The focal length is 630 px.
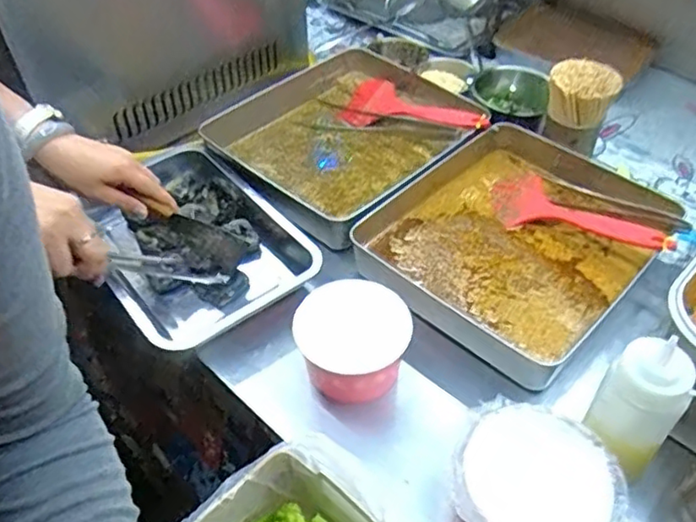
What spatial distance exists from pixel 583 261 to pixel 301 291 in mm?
355

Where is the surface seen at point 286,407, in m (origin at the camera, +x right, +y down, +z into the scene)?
(-0.072, 0.172, 0.742)

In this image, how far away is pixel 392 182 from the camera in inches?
35.25

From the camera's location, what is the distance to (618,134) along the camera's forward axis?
3.324ft

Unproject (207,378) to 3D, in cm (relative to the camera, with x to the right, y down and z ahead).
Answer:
(-17.2, 14.5, 77.8)

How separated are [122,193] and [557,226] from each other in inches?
21.14

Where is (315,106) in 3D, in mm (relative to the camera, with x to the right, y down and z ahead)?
(-52, -252, 1022)

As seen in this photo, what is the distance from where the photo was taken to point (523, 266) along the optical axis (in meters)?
0.761

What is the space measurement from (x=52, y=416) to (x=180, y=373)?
412mm

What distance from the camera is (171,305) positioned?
2.503 ft

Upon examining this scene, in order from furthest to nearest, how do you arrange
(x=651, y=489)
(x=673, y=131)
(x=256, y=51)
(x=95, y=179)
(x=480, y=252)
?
(x=256, y=51)
(x=673, y=131)
(x=480, y=252)
(x=95, y=179)
(x=651, y=489)

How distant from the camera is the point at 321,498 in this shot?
59.3 centimetres

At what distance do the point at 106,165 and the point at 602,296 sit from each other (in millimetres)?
588

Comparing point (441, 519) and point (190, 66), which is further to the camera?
point (190, 66)

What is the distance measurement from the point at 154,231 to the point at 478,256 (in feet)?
1.344

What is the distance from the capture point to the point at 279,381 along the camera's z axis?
753 mm

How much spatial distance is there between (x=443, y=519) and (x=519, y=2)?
1.057 metres

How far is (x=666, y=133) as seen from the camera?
1029 mm

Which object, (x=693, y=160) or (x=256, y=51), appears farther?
(x=256, y=51)

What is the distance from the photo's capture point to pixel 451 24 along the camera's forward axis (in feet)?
4.038

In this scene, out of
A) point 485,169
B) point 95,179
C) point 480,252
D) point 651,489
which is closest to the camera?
point 651,489

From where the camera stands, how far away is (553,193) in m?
0.857
